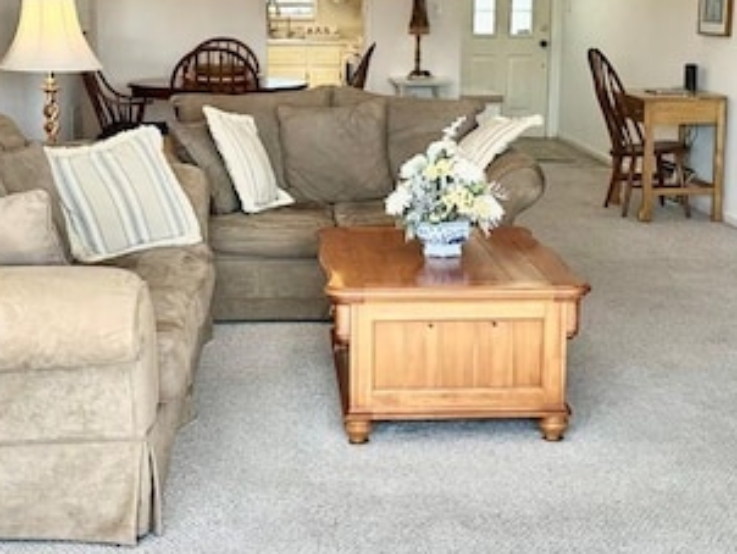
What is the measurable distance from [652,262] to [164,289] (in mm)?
3401

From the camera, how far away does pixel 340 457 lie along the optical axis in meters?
3.75

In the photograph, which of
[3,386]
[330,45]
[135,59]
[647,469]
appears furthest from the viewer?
[330,45]

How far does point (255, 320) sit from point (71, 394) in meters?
2.22

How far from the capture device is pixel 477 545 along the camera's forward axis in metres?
3.16

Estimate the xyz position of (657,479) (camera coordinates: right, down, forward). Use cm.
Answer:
(84, 59, 359)

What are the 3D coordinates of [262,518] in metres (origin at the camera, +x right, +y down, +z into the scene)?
(-0.28, 0.64, 3.31)

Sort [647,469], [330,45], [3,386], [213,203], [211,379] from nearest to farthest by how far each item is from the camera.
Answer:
1. [3,386]
2. [647,469]
3. [211,379]
4. [213,203]
5. [330,45]

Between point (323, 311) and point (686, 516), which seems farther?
point (323, 311)

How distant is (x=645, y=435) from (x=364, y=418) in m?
0.90

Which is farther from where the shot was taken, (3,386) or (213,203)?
(213,203)

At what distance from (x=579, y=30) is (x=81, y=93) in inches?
193

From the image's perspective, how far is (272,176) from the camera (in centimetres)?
556

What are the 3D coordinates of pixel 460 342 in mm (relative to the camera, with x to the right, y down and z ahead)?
(284, 203, 3845)

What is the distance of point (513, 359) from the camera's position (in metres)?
3.86

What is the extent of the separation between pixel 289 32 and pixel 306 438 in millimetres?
8708

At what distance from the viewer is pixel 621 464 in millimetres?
3701

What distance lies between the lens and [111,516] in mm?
3112

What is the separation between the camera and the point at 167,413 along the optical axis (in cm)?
343

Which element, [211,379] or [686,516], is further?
[211,379]

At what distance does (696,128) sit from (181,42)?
4.11m

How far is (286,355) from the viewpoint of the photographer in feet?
15.6

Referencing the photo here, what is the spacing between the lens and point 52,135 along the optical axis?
18.1 feet
